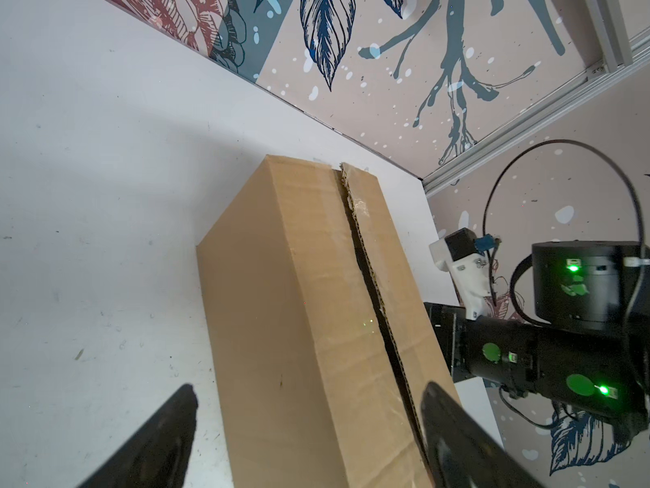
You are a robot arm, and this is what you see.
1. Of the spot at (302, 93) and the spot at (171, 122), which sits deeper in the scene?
the spot at (302, 93)
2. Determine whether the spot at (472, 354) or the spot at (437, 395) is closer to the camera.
the spot at (437, 395)
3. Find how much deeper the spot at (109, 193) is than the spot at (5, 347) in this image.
8.0 centimetres
